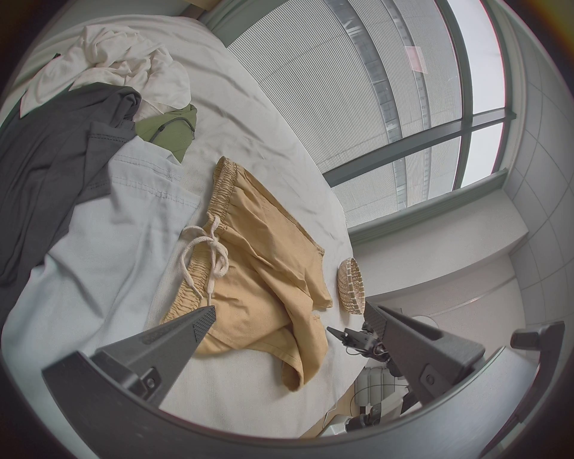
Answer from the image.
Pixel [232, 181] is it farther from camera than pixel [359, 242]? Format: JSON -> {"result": false}
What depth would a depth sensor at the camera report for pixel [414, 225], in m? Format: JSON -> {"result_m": 1.721}
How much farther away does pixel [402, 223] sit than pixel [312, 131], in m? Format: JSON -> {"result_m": 0.582}
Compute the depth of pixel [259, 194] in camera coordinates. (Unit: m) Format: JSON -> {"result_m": 0.365}
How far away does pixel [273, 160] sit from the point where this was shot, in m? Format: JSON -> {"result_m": 0.491}
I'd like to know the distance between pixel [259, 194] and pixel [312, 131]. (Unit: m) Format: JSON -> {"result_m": 1.054}
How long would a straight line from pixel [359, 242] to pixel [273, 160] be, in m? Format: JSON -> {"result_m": 1.917}
